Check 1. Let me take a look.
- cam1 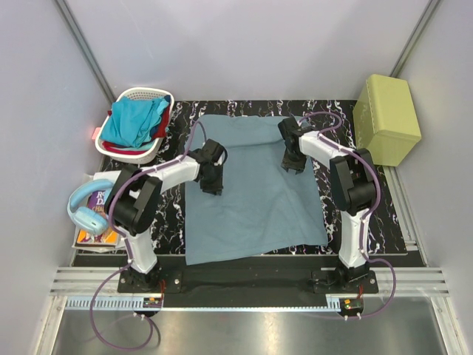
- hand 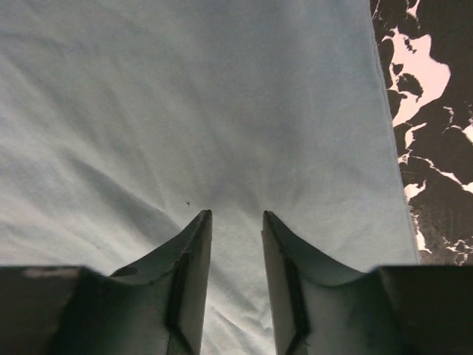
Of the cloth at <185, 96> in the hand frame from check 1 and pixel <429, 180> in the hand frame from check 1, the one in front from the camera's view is the cloth at <185, 96> in the hand frame from check 1.
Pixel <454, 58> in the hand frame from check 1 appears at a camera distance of 125 millimetres.
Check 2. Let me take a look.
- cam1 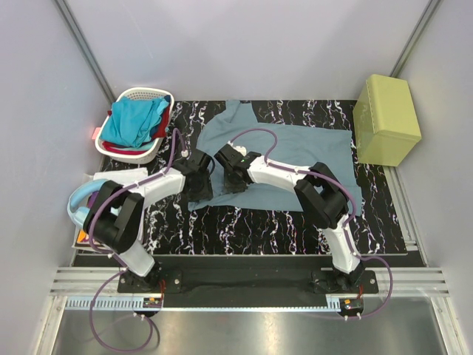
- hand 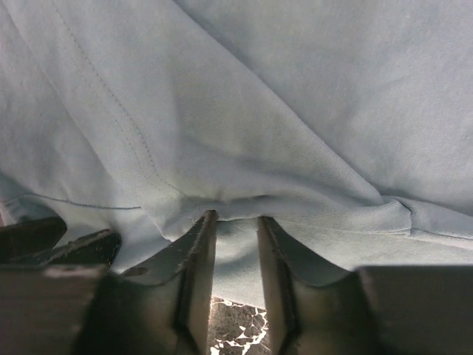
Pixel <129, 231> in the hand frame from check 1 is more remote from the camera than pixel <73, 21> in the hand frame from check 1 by 49 millimetres.
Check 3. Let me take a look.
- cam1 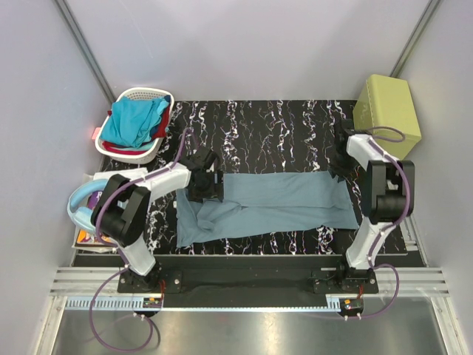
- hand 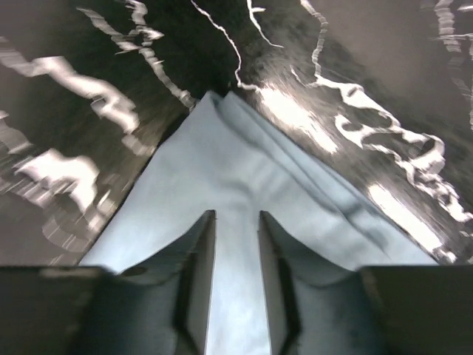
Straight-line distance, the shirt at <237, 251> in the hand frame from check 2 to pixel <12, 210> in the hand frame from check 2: 132 millimetres.
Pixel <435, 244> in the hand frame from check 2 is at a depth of 132 millimetres.
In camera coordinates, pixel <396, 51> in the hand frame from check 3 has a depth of 144 millimetres.
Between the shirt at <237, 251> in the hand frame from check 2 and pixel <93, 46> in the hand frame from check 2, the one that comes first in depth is pixel <93, 46> in the hand frame from check 2.
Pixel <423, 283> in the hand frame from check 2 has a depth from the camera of 33 millimetres.
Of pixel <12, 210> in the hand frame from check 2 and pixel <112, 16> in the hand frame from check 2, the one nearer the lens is pixel <112, 16> in the hand frame from check 2.
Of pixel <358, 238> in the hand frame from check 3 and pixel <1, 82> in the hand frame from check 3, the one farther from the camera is pixel <358, 238> in the hand frame from check 3.
